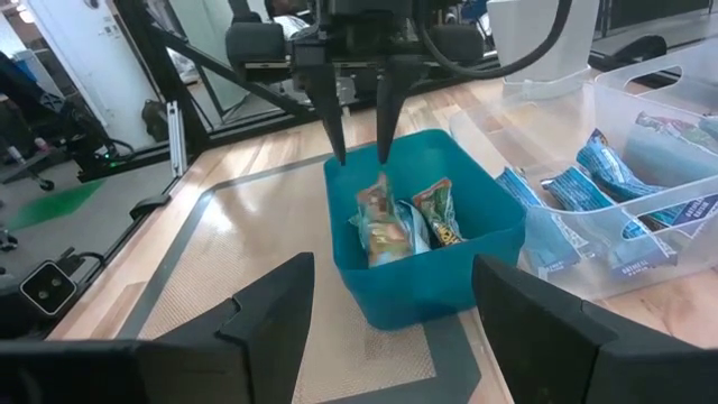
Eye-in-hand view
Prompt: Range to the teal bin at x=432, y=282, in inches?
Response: about 9.2 in

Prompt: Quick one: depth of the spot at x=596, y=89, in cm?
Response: about 33.8 cm

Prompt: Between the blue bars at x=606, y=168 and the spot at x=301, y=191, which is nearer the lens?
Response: the blue bars at x=606, y=168

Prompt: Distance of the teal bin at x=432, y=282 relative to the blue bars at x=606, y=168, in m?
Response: about 0.193 m

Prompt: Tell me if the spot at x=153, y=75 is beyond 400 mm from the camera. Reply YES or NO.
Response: YES

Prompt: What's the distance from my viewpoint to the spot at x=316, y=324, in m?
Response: about 0.286 m

